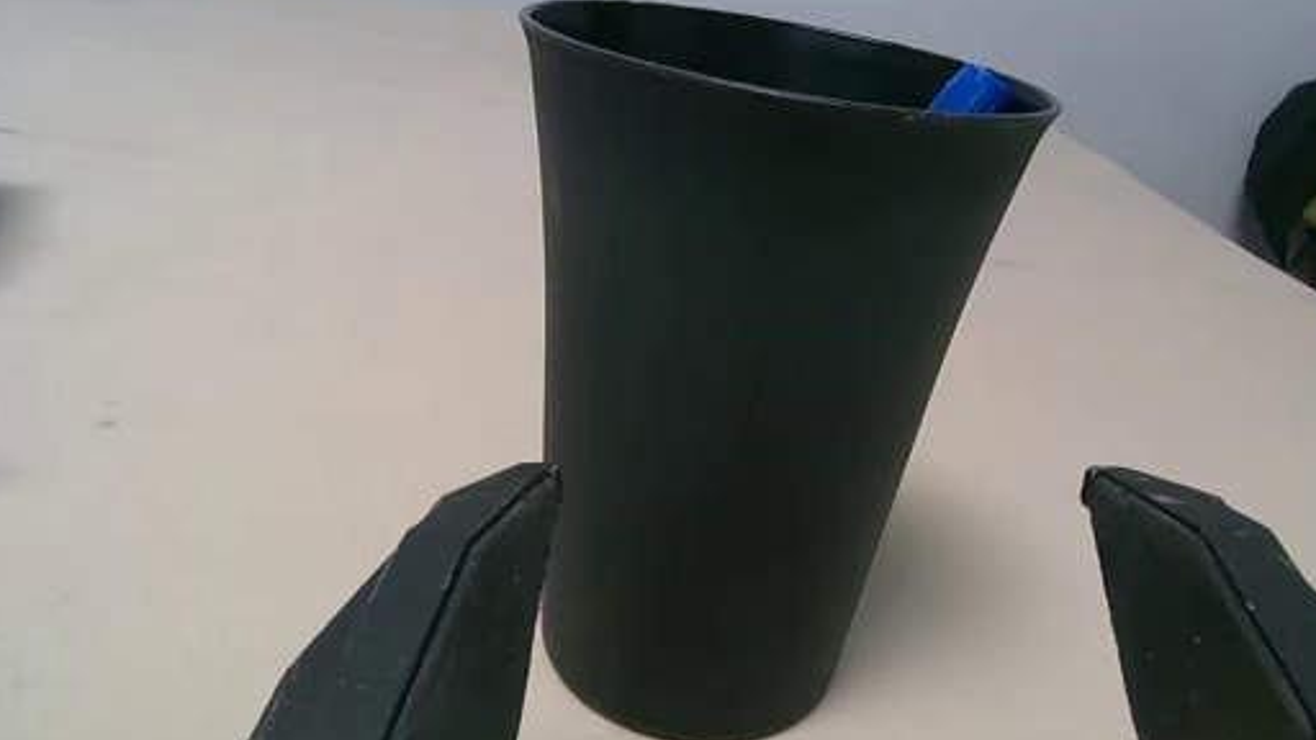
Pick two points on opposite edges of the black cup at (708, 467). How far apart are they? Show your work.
Real size ≈ 13.2 cm
Edge pixels: (656, 733), (797, 27)
Size in pixels = √((797 − 656)² + (733 − 27)²) = 720 px
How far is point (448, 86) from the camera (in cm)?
64.3
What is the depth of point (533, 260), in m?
0.39
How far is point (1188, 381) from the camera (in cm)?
38.6
